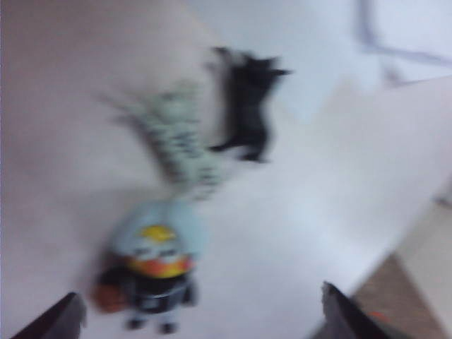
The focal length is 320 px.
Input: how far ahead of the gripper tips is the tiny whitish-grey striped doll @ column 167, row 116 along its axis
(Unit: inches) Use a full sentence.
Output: The axial distance from the jaws to the tiny whitish-grey striped doll @ column 167, row 116 is 3.4 inches.
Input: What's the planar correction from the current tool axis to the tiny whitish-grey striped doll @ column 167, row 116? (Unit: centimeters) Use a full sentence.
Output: To line the gripper up with the tiny whitish-grey striped doll @ column 167, row 116 in its own frame, it should move 2.4 centimeters left and 2.5 centimeters up.
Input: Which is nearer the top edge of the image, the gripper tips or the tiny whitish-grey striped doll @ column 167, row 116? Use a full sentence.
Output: The tiny whitish-grey striped doll @ column 167, row 116 is nearer the top of the image than the gripper tips.
